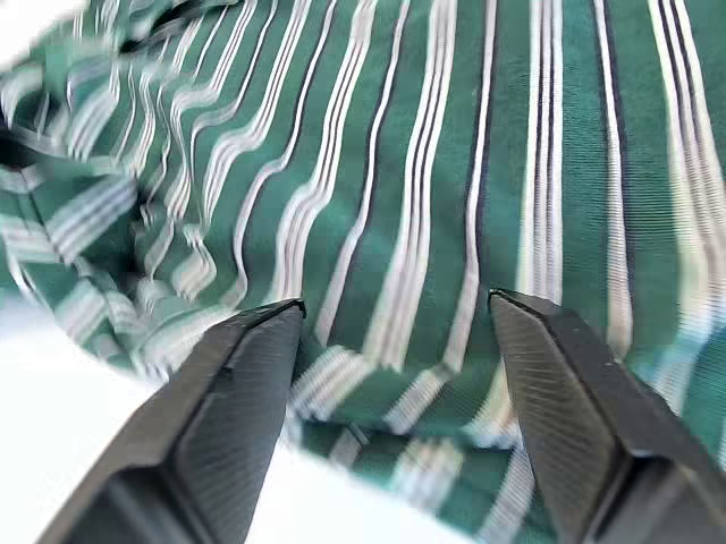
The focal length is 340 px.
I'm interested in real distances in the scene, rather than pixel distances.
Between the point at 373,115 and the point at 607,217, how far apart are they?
9.3cm

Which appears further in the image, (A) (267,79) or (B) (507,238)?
(A) (267,79)

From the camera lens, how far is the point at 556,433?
63 mm

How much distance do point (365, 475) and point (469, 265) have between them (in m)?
0.07

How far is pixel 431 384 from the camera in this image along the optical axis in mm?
89

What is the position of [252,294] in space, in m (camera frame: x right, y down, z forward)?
(-0.044, 0.001, 0.124)

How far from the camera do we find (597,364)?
61mm

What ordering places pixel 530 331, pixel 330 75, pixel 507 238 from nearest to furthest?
pixel 530 331 → pixel 507 238 → pixel 330 75

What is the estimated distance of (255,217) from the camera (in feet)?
0.45

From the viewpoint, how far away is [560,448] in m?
0.06

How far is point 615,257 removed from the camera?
0.09m

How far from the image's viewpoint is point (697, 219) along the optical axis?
86 mm

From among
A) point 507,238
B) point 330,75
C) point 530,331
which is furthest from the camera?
point 330,75

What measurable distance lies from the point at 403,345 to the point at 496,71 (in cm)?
10.4

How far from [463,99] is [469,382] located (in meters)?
0.10

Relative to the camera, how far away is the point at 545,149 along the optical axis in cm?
10.9

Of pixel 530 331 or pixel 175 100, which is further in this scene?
pixel 175 100

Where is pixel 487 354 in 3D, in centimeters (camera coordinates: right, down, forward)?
(3.0, 1.7, 9.1)

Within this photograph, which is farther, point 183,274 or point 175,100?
point 175,100

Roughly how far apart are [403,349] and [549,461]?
0.161ft

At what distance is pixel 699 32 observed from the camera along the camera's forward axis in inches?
3.90

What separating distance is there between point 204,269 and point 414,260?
8.4 centimetres

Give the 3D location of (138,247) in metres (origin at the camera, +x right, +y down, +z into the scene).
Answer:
(-0.106, -0.020, 0.155)
